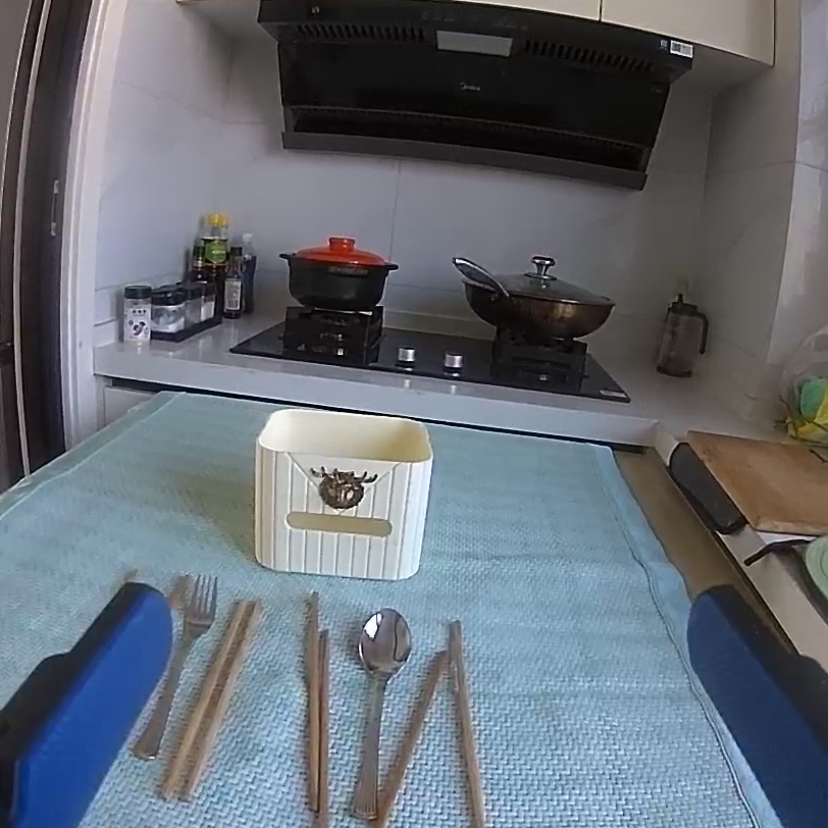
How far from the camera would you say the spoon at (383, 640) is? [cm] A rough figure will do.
About 46 centimetres.
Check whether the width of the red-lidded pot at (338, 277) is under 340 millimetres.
Yes.
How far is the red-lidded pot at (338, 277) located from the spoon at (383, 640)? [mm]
About 885 millimetres.
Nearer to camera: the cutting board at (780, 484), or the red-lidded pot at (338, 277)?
The cutting board.
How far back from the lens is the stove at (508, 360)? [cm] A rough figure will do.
About 122 centimetres.
